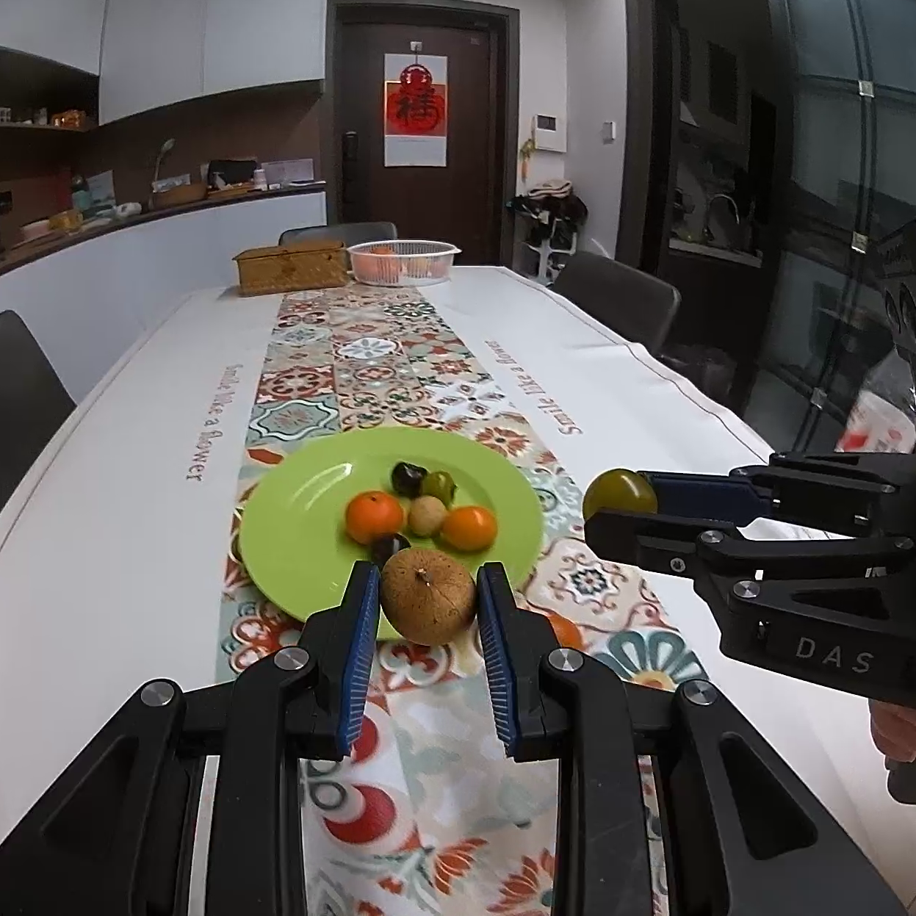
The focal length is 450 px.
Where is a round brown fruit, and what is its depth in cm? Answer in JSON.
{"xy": [427, 596], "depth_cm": 11.2}
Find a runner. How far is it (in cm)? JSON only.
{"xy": [388, 374], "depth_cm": 56.7}
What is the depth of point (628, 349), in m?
0.663
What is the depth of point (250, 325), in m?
0.759
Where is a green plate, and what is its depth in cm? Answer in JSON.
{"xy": [302, 520], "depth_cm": 33.1}
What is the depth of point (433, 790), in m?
0.180
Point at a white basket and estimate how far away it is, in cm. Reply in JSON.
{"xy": [404, 261], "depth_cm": 91.8}
